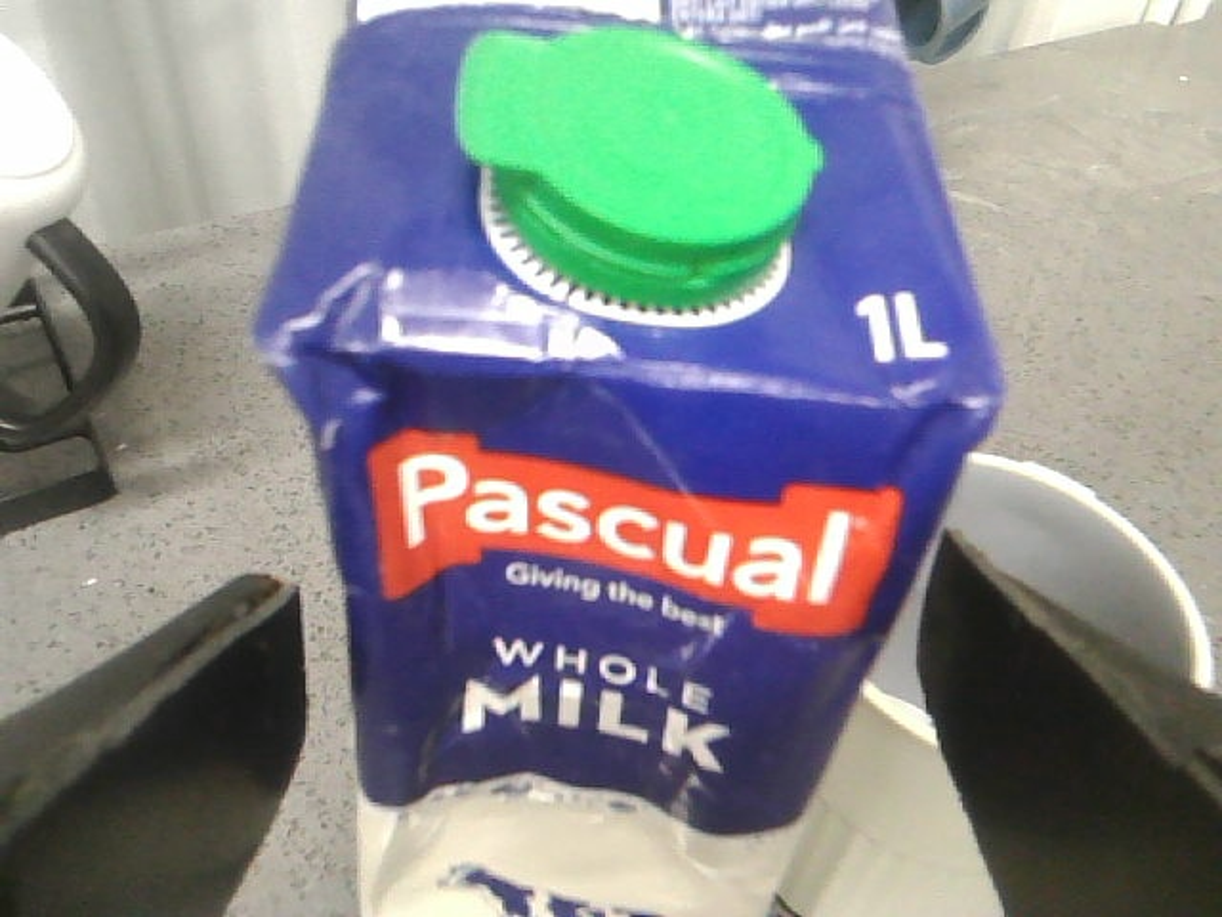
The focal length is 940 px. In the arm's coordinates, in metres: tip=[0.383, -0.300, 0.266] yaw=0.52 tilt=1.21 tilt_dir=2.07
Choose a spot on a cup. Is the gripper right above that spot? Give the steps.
Cup: pixel (888, 849)
Going straight down, the gripper lands at: (608, 688)
Gap right in the image ~ 0.066 m
Gap up in the image ~ 0.023 m (measured in the arm's xy plane; from this camera angle, the point appears below the landing spot)
Image right, in the arm's axes = (cos(yaw), sin(yaw)) = (cos(0.52), sin(0.52)) = (0.868, 0.497)
Image up, in the arm's axes = (-sin(yaw), cos(yaw)) = (-0.497, 0.868)
Move = gap right * image right + gap up * image up = 0.066 * (0.868, 0.497) + 0.023 * (-0.497, 0.868) = (0.046, 0.053) m
Target = tip + move = (0.383, -0.300) + (0.046, 0.053) = (0.429, -0.247) m
Distance to move = sqrt(0.046**2 + 0.053**2) = 0.070 m
Lined up (within 0.02 m)? 0.070 >= 0.02, so no
